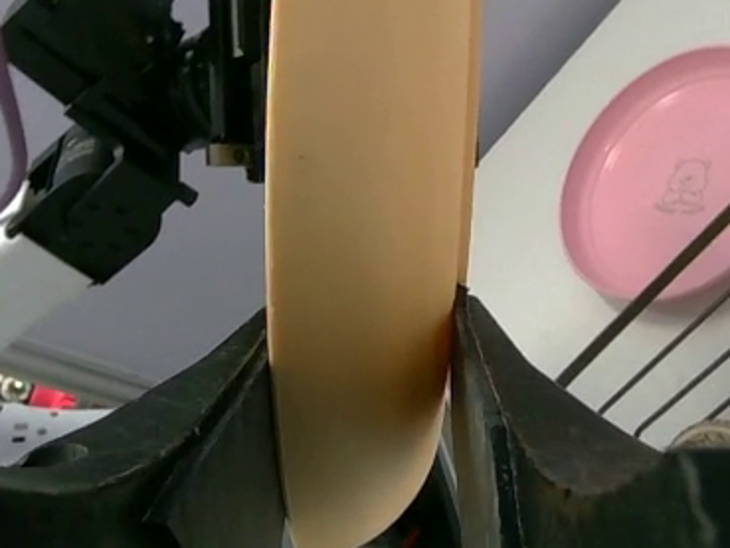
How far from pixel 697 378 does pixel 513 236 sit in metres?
0.240

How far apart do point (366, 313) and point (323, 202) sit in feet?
0.061

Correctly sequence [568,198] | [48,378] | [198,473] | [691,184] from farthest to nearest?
[48,378], [568,198], [691,184], [198,473]

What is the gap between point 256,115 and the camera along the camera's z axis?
0.318 meters

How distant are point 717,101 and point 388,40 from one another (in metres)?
0.518

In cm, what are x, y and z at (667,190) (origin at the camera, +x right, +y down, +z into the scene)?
(22.3, -6.1, 55.8)

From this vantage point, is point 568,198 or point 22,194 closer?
point 22,194

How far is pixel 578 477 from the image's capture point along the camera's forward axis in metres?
0.033

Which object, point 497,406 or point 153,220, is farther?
point 153,220

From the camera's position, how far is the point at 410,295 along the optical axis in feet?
0.388

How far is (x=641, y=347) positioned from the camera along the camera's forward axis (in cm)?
53.2

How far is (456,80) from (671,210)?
479mm

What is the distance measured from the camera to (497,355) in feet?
0.356

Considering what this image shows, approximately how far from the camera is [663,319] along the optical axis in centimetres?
52.4

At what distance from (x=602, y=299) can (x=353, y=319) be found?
498mm

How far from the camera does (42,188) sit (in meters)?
0.423

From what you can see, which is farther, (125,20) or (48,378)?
(48,378)

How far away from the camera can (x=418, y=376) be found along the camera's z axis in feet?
0.410

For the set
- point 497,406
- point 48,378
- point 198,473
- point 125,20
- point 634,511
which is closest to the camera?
point 634,511

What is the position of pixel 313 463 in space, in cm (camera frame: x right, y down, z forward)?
(-0.7, 2.7, 11.3)

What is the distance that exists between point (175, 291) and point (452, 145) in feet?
2.554

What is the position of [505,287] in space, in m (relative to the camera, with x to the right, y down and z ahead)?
(0.122, 0.011, 0.672)

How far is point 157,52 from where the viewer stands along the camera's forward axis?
0.365 metres
